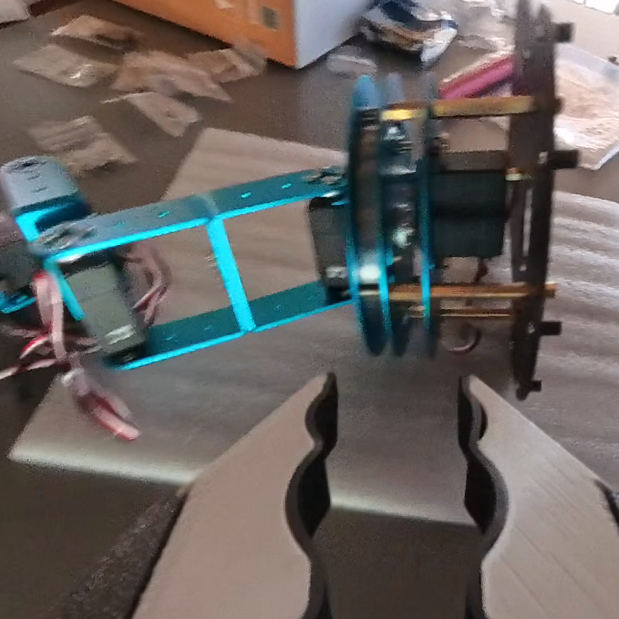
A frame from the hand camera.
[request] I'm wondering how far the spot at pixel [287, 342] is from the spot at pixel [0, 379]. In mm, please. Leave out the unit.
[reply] 132
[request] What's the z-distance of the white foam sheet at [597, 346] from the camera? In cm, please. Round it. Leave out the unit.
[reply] 29
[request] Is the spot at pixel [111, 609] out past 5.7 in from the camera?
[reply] no
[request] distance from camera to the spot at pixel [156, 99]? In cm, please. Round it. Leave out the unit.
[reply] 47
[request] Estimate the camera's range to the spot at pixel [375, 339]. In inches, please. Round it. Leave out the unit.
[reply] 10
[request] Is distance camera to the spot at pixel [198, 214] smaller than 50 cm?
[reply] yes
